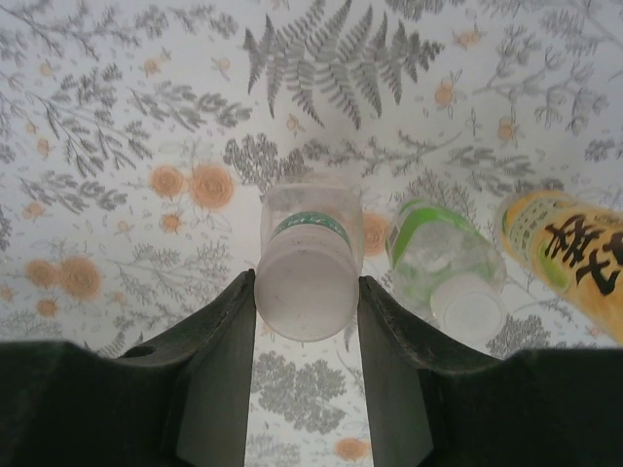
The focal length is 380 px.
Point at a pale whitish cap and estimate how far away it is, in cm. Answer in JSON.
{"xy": [468, 308], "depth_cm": 18.5}
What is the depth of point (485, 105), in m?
0.30
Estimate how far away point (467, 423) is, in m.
0.05
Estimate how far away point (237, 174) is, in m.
0.34
